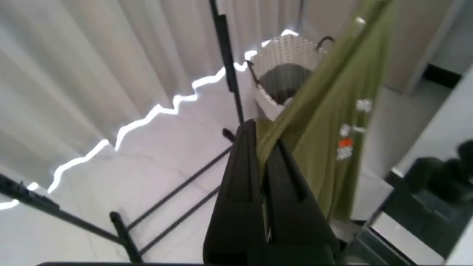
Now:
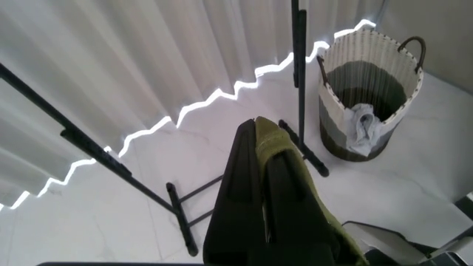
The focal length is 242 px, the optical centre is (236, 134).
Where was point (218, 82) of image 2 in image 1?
[156, 98]
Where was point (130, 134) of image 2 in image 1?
[61, 165]
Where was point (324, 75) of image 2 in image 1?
[255, 77]
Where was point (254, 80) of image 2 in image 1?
[192, 92]
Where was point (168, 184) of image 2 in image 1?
[111, 213]
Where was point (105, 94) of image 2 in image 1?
[23, 123]
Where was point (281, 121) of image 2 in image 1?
[225, 129]
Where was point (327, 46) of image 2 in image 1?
[255, 53]
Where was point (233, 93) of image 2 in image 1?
[172, 108]
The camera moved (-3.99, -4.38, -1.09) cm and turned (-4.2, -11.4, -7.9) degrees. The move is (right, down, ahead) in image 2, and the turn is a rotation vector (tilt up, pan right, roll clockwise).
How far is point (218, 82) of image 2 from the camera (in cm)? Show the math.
Same point in image 1: (156, 98)
Lens distortion: small
Without the rotation = (156, 98) rotated by (4.2, 11.4, 7.9) degrees = (212, 74)
Disparity in y = 74 - 82 = -8 px, too small to triangulate
Estimated depth ≈ 152.1 cm
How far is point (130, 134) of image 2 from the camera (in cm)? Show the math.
Same point in image 1: (61, 165)
Lens distortion: small
Without the rotation = (61, 165) rotated by (4.2, 11.4, 7.9) degrees = (125, 126)
Disparity in y = 126 - 134 = -8 px, too small to triangulate
Estimated depth ≈ 152.1 cm
